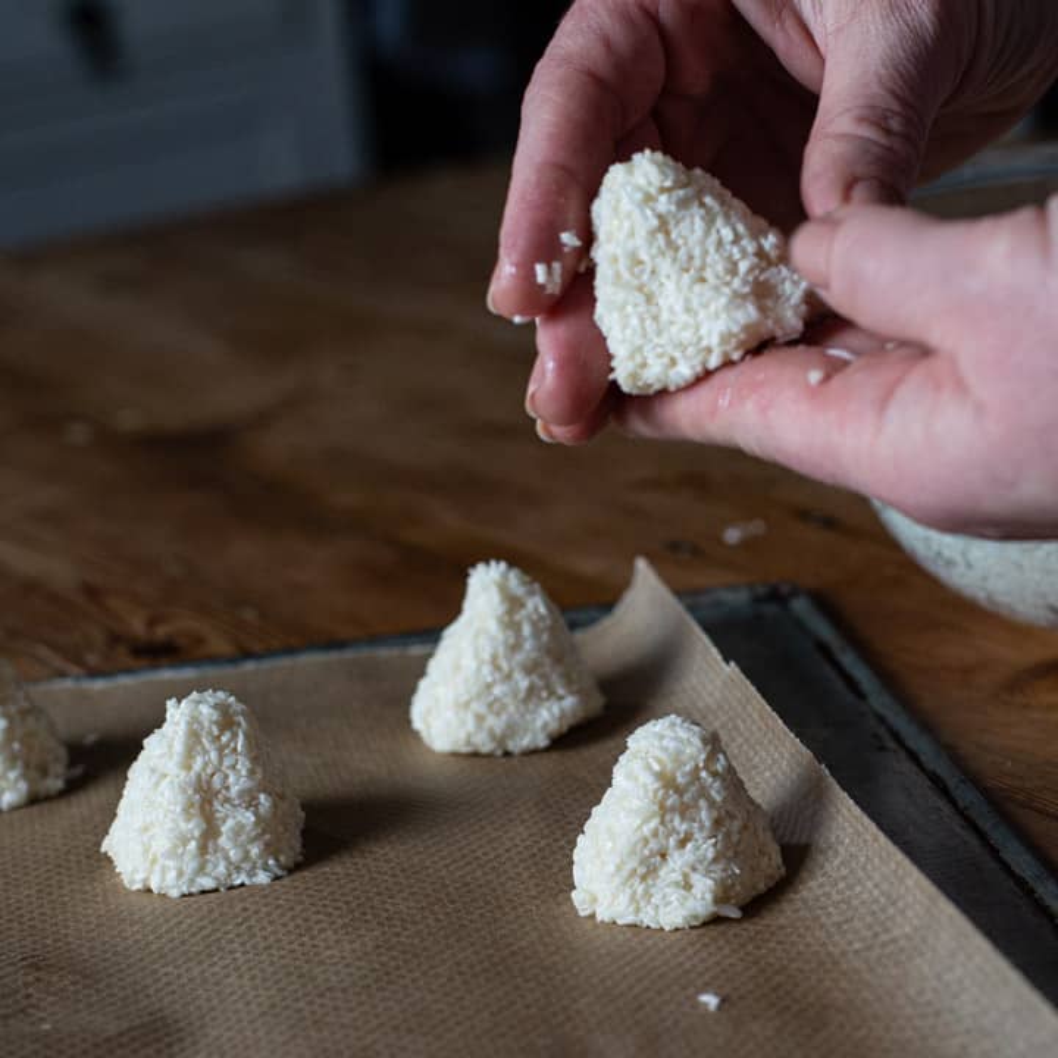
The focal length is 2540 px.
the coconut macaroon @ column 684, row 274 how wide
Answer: 4.5 cm
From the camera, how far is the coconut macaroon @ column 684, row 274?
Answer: 50.4 cm
